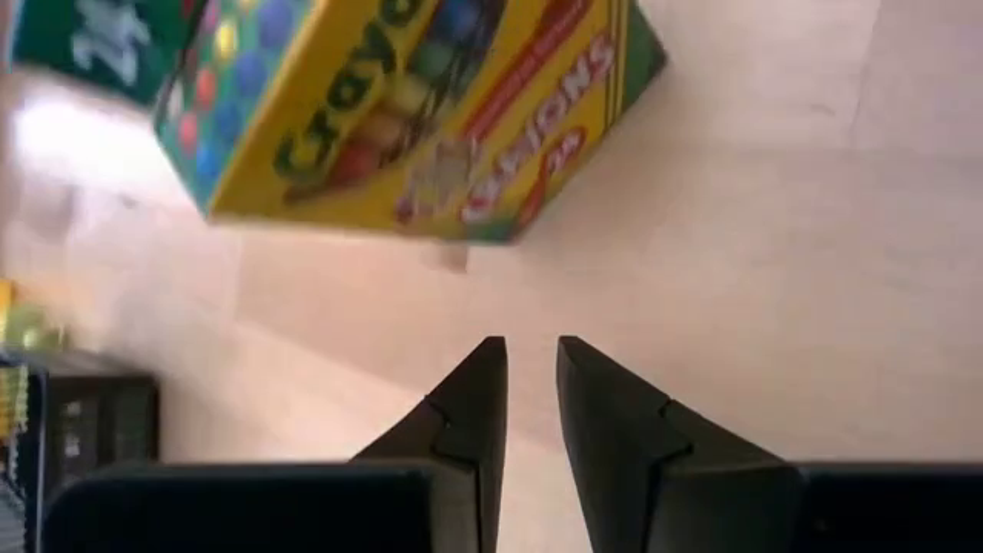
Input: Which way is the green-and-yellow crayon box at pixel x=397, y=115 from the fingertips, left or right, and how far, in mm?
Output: 26 to the left
